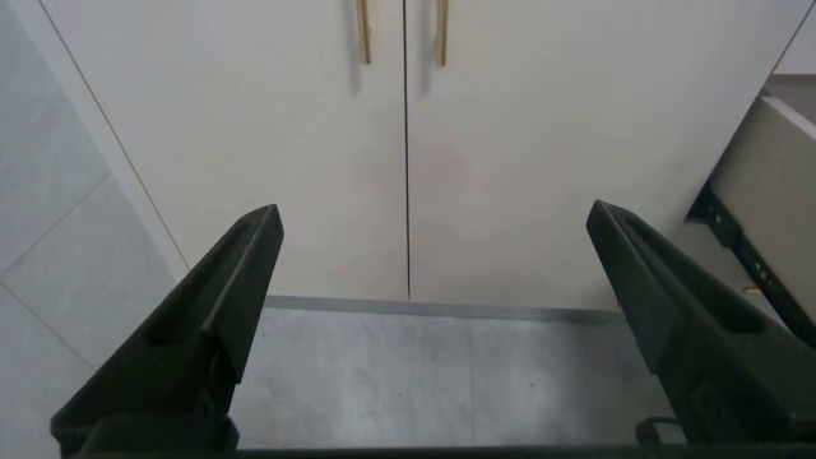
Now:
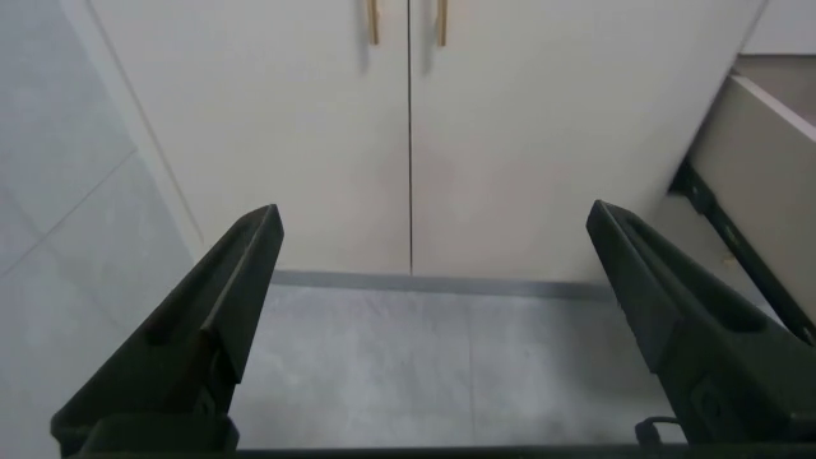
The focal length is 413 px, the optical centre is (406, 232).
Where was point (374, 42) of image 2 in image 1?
[365, 60]
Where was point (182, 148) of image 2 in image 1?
[161, 171]
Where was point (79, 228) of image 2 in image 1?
[44, 262]
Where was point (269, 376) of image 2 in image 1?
[258, 409]
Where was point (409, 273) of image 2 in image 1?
[407, 298]
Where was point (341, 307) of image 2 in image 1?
[335, 332]
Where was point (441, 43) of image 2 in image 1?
[441, 63]
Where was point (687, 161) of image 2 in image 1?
[709, 186]
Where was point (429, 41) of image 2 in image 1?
[427, 60]
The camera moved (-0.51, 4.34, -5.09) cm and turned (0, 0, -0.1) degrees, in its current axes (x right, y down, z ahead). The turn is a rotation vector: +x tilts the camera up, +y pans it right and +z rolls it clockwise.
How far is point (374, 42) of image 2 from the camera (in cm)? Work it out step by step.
In image 1: (365, 60)
Lens distortion: small
Without the rotation = (365, 60) rotated by (0, 0, 0.1) degrees = (365, 60)
Parallax in y = 60 − 42 = 18 px
Pixels from centre = 60 − 232 = -172 px
Depth = (focal length × move down − pixels from centre × move ahead) ÷ parallax = (413 × 4.34 − (-172) × (-5.09)) ÷ 18 = (1792.42 − 875.48) ÷ 18 = 916.94 ÷ 18 = 50.9 cm
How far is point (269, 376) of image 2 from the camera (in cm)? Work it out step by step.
In image 1: (258, 409)
Lens distortion: small
Without the rotation = (258, 409) rotated by (0, 0, 0.1) degrees = (258, 409)
Parallax in y = 409 − 376 = 33 px
Pixels from centre = 409 − 232 = 177 px
Depth = (focal length × move down − pixels from centre × move ahead) ÷ parallax = (413 × 4.34 − 177 × (-5.09)) ÷ 33 = (1792.42 − (-900.93)) ÷ 33 = 2693.35 ÷ 33 = 81.6 cm
